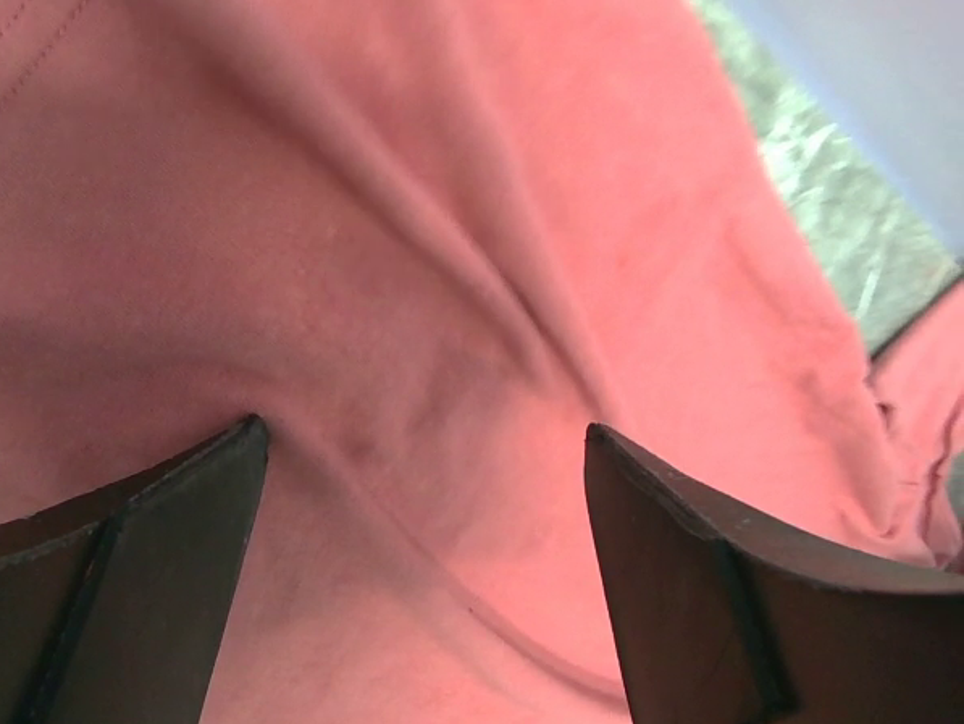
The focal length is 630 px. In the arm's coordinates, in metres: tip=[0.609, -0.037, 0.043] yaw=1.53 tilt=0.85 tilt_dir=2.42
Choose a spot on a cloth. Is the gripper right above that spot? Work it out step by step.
Cloth: pixel (435, 218)
Where the gripper would land: (378, 411)
Offset right in the picture ≈ 0.014 m
Offset up in the picture ≈ 0.050 m
Picture right, in the arm's axes = (cos(yaw), sin(yaw)) = (cos(1.53), sin(1.53)) = (0.041, 0.999)
Picture up, in the arm's axes = (-sin(yaw), cos(yaw)) = (-0.999, 0.041)
Move = offset right × picture right + offset up × picture up = 0.014 × (0.041, 0.999) + 0.050 × (-0.999, 0.041) = (-0.049, 0.016) m
Target = tip + move = (0.609, -0.037) + (-0.049, 0.016) = (0.560, -0.021) m
Distance to move = √((-0.049)² + 0.016²) = 0.052 m
Lined up (within 0.02 m)? 0.052 ≥ 0.02, so no
